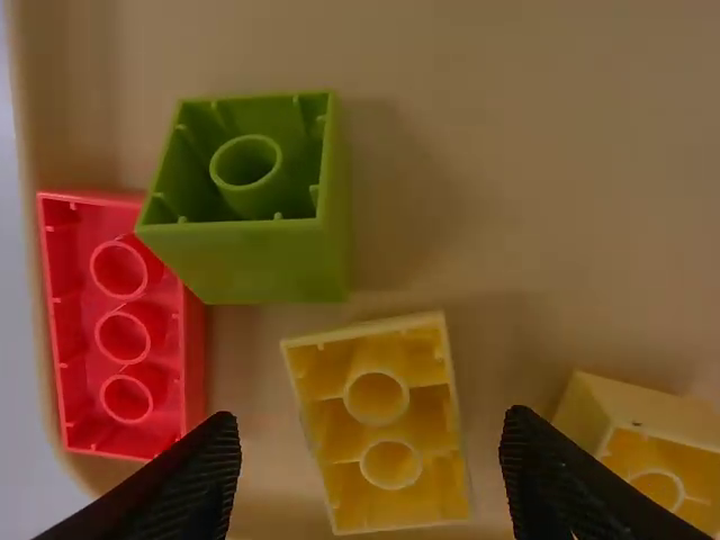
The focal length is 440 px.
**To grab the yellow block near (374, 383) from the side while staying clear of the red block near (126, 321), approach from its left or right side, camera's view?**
Right.

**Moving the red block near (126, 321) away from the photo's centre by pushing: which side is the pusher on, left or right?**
Right.

